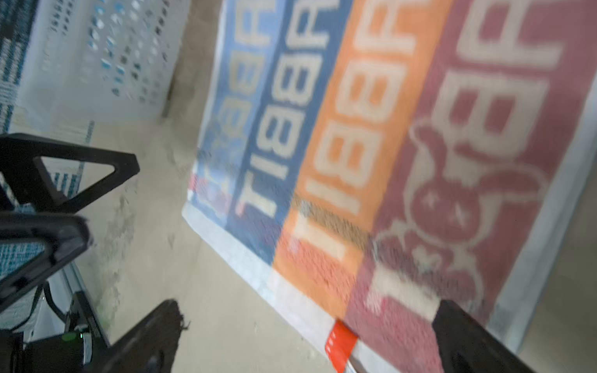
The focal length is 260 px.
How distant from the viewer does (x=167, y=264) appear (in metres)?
0.30

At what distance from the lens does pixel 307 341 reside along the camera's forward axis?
17.8 centimetres

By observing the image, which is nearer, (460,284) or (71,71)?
(460,284)

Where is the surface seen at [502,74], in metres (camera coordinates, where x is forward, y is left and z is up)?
(0.118, -0.097, 0.050)

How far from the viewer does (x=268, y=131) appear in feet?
0.70

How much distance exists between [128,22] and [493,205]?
33.4 cm

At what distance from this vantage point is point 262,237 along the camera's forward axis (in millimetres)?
210

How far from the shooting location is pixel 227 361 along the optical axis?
0.740 feet

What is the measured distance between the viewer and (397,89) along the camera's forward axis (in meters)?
0.15

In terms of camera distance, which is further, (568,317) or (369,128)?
(369,128)

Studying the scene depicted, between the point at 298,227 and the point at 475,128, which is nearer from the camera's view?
the point at 475,128

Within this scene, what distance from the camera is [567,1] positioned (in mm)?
104

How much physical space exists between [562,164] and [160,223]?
348mm

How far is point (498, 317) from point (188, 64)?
1.136 feet

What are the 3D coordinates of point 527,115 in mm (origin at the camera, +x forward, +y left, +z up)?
(112, -102, 30)

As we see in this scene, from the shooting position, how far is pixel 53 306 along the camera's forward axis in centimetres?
53.4

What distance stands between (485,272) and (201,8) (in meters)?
0.35

